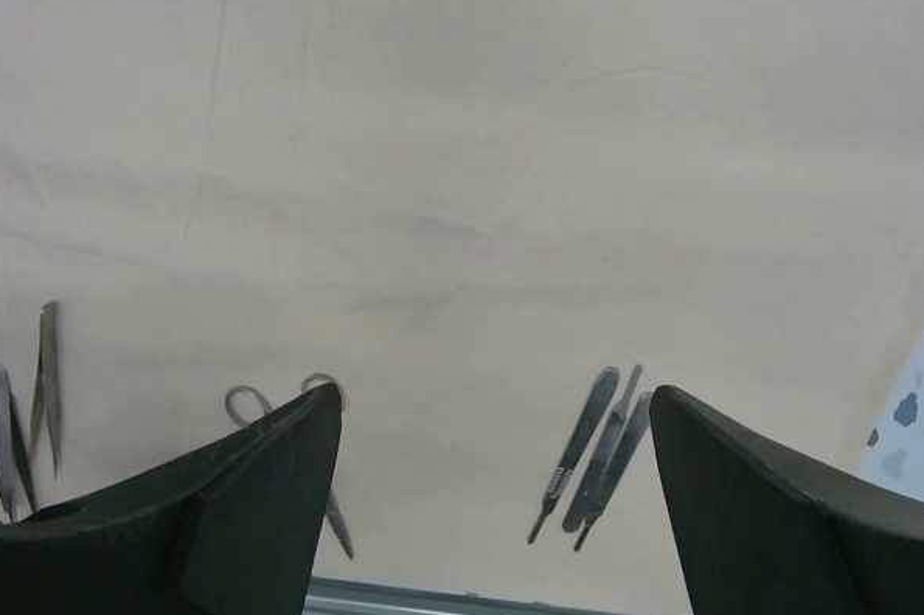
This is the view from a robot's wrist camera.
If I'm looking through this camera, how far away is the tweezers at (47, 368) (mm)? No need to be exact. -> The z-distance from the camera to the tweezers at (47, 368) is 343 mm.
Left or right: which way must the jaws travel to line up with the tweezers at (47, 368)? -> Measured against the claw, the tweezers at (47, 368) lies left.
